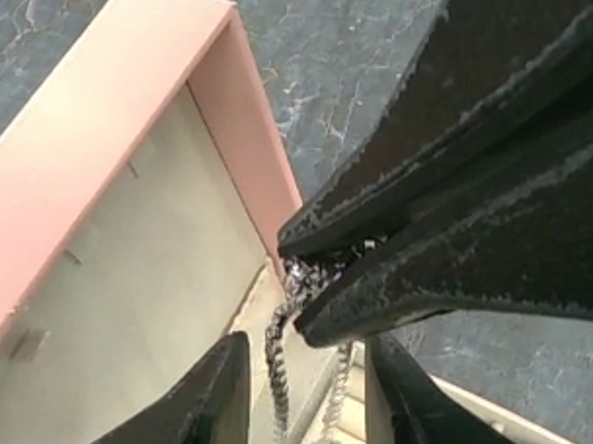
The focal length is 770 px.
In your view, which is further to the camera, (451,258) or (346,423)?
(346,423)

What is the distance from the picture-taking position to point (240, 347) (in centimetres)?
13.1

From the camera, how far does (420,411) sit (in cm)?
9.9

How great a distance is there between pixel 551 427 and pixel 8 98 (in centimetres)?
34.6

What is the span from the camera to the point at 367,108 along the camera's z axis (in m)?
0.444

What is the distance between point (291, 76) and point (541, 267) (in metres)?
0.400

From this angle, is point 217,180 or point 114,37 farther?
point 217,180

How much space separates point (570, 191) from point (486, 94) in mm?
12

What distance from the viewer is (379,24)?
47.2 cm

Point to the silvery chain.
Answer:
(279, 380)

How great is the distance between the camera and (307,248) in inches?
4.31

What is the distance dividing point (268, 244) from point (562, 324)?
197 mm

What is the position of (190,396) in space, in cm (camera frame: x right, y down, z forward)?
(-1.5, 2.5, 10.7)

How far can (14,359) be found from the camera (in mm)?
156

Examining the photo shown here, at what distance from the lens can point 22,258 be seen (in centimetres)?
13.6

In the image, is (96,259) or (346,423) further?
(346,423)

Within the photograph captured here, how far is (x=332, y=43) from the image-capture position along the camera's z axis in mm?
465

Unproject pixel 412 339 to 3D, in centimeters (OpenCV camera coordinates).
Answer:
(5.8, 5.9, 38.0)
